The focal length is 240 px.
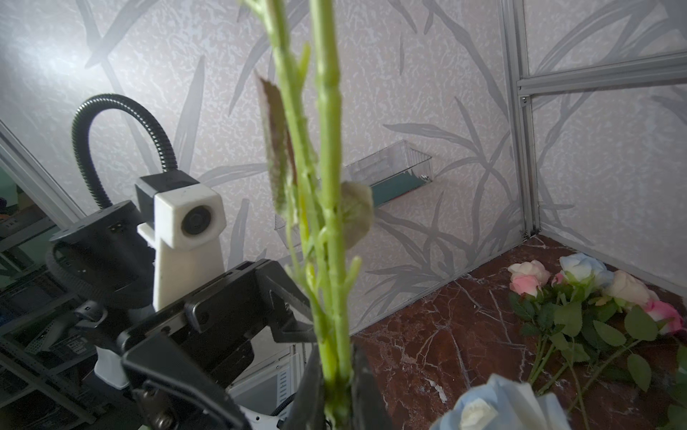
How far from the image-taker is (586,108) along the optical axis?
495 mm

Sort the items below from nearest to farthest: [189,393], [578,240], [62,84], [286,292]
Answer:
[189,393] < [286,292] < [62,84] < [578,240]

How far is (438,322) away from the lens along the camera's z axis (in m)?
0.607

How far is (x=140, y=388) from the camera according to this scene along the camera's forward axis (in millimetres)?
134

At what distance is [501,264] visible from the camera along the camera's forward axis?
2.189 ft

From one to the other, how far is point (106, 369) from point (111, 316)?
0.104 m

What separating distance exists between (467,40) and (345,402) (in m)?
0.709

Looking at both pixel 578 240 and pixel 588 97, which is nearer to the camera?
pixel 588 97

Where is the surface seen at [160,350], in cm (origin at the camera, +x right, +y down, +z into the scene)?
(-9.5, 6.9, 13.2)

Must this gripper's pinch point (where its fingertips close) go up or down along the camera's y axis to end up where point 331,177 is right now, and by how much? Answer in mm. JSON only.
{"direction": "up", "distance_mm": 59}

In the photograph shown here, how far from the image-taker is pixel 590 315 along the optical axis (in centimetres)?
46.4

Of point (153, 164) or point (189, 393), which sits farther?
point (153, 164)

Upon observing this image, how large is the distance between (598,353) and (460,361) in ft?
0.738

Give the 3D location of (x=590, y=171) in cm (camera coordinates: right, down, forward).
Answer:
(57.3, -9.4, 53.9)

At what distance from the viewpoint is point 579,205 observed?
23.34 inches

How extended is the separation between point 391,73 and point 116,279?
1.912 ft

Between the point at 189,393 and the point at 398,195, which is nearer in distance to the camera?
the point at 189,393

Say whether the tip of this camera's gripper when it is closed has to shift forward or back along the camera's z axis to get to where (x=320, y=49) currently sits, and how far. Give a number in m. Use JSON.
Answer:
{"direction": "back", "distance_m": 0.042}

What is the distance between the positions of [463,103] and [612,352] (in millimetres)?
544

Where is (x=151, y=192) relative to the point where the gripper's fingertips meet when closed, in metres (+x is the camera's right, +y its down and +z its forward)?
(-0.104, -0.064, 0.044)

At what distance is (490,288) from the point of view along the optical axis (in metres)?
0.623

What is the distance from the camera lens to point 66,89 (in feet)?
1.469

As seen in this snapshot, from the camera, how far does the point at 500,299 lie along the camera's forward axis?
58.9cm

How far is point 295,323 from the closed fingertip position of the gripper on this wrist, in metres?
0.119

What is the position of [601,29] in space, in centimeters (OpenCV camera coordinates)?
(47.0, -30.8, 42.6)

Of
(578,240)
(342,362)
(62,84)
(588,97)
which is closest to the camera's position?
(342,362)

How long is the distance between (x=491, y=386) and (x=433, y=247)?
62.0 centimetres
